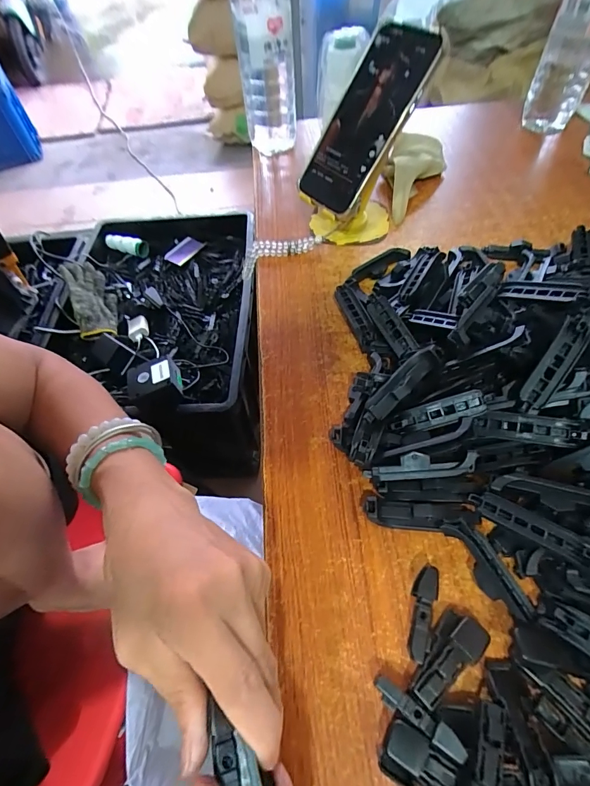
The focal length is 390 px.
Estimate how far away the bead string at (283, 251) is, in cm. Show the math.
Opposite edges: (242, 273), (322, 238)
Real size: about 9.9 cm
Size in the image = sqrt((322 - 242)^2 + (273 - 238)^2) = 87 px
Depth = focal length * real size / size in the image = 390 * 9.9 / 87 = 44.4 cm
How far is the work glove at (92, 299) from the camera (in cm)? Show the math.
Opposite edges: (76, 261), (99, 334)
Real size: about 16.6 cm
Size in the image = sqrt((99 - 76)^2 + (334 - 261)^2) = 77 px
Depth = focal length * real size / size in the image = 390 * 16.6 / 77 = 84.1 cm
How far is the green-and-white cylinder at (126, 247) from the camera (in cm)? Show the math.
Opposite edges: (104, 240), (149, 250)
Real size: about 11.8 cm
Size in the image = sqrt((149 - 104)^2 + (250 - 240)^2) = 46 px
Depth = focal length * real size / size in the image = 390 * 11.8 / 46 = 100.0 cm
